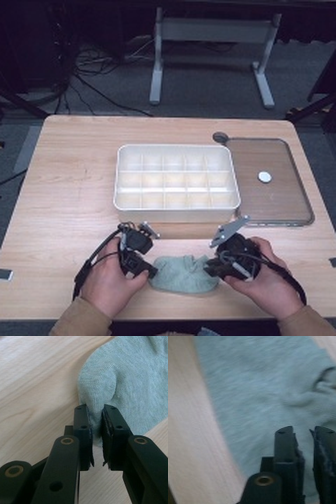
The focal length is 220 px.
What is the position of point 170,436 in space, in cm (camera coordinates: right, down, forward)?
(-5.5, 1.2, 16.1)

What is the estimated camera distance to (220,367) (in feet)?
0.536

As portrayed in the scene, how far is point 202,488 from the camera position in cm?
14.7

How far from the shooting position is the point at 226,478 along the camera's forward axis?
144 mm

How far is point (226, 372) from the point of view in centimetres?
16.1

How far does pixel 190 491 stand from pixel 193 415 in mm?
51

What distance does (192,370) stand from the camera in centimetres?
16.9

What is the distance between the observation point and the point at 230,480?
143 mm

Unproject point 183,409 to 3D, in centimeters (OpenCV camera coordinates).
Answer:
(-4.7, -0.7, 16.4)

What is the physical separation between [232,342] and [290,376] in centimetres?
5.1

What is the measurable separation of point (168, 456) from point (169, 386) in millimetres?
51

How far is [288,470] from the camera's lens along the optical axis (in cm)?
6.3

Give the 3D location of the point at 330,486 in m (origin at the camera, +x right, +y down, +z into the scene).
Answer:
(0.024, 0.020, 0.063)

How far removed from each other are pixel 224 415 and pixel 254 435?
0.085ft

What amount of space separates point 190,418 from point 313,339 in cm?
10.1

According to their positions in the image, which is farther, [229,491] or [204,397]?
[204,397]

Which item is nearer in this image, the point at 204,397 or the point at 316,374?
the point at 316,374

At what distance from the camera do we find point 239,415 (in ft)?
0.496

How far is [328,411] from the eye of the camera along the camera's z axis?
0.403 feet

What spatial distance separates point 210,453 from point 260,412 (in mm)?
43
